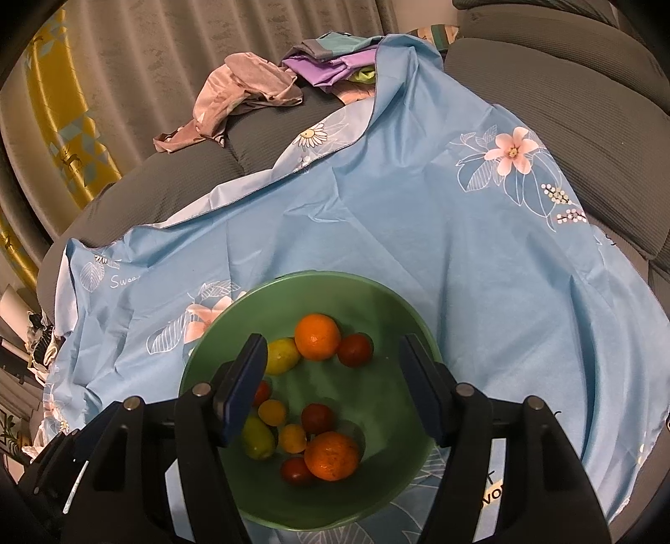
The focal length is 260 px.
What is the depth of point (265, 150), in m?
0.48
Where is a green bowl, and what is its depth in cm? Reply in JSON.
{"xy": [371, 401], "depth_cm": 20.6}
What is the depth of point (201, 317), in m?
0.29
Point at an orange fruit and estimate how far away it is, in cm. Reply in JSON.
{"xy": [317, 337], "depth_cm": 22.6}
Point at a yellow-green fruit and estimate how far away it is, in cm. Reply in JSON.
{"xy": [282, 352], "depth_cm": 23.1}
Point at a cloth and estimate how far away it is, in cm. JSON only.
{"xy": [438, 199], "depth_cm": 38.4}
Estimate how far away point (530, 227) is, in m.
0.29
